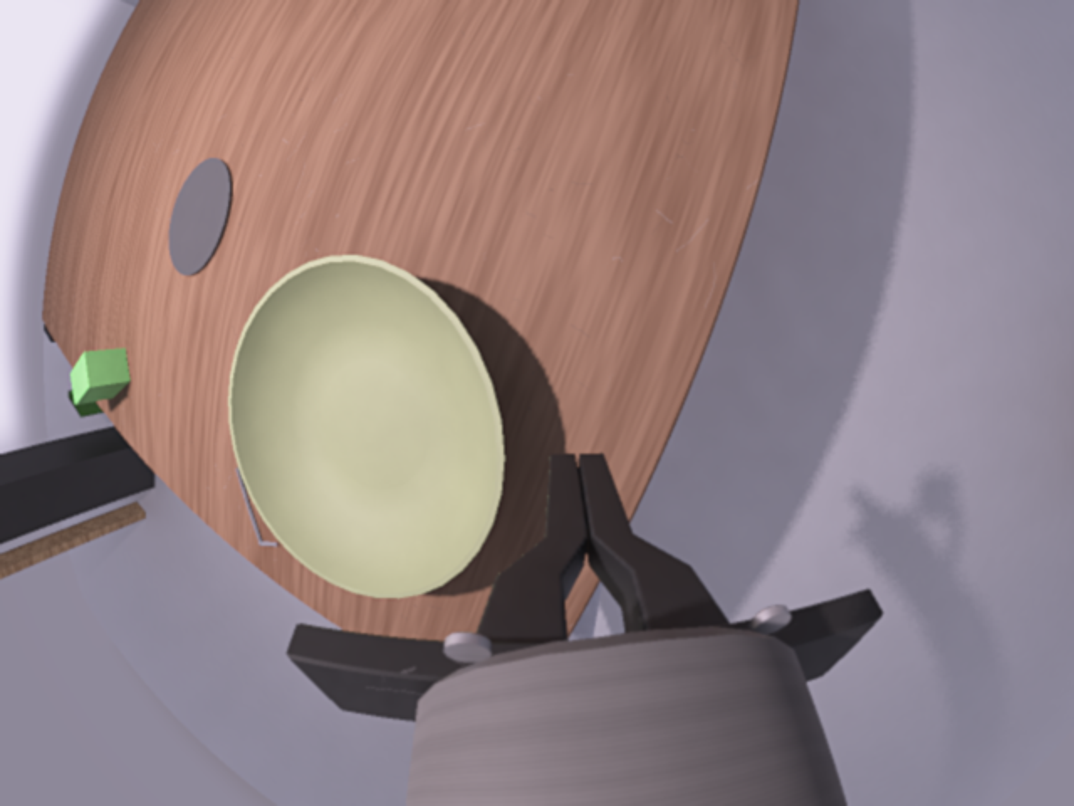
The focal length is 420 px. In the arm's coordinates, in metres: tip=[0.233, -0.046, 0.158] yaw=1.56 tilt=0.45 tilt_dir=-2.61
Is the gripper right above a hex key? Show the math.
Hex key: at (250, 512)
Where the gripper would land: (607, 398)
Offset right in the picture: about -0.270 m
Offset up in the picture: about -0.098 m
Picture right, in the arm's axes = (cos(yaw), sin(yaw)) = (cos(1.56), sin(1.56)) = (0.011, 1.000)
Picture up, in the arm's axes = (-sin(yaw), cos(yaw)) = (-1.000, 0.011)
Move = offset right * picture right + offset up * picture up = -0.270 * (0.011, 1.000) + (-0.098) * (-1.000, 0.011) = (0.095, -0.271) m
Goal = tip + move = (0.233, -0.046) + (0.095, -0.271) = (0.328, -0.317) m
Distance to move = sqrt(0.095^2 + (-0.271)^2) = 0.287 m
Lined up (within 0.02 m)? 0.287 >= 0.02, so no
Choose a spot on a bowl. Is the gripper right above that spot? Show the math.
Bowl: at (366, 427)
Where the gripper would land: (607, 398)
Offset right in the picture: about -0.138 m
Offset up in the picture: about -0.019 m
Picture right, in the arm's axes = (cos(yaw), sin(yaw)) = (cos(1.56), sin(1.56)) = (0.011, 1.000)
Picture up, in the arm's axes = (-sin(yaw), cos(yaw)) = (-1.000, 0.011)
Move = offset right * picture right + offset up * picture up = -0.138 * (0.011, 1.000) + (-0.019) * (-1.000, 0.011) = (0.017, -0.138) m
Goal = tip + move = (0.233, -0.046) + (0.017, -0.138) = (0.250, -0.184) m
Distance to move = sqrt(0.017^2 + (-0.138)^2) = 0.139 m
Lined up (within 0.02 m)? 0.139 >= 0.02, so no
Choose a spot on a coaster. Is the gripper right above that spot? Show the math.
Coaster: at (200, 215)
Where the gripper would land: (607, 398)
Offset right in the picture: about -0.322 m
Offset up in the picture: about 0.148 m
Picture right, in the arm's axes = (cos(yaw), sin(yaw)) = (cos(1.56), sin(1.56)) = (0.011, 1.000)
Picture up, in the arm's axes = (-sin(yaw), cos(yaw)) = (-1.000, 0.011)
Move = offset right * picture right + offset up * picture up = -0.322 * (0.011, 1.000) + 0.148 * (-1.000, 0.011) = (-0.152, -0.320) m
Goal = tip + move = (0.233, -0.046) + (-0.152, -0.320) = (0.081, -0.366) m
Distance to move = sqrt((-0.152)^2 + (-0.320)^2) = 0.354 m
Lined up (within 0.02 m)? 0.354 >= 0.02, so no
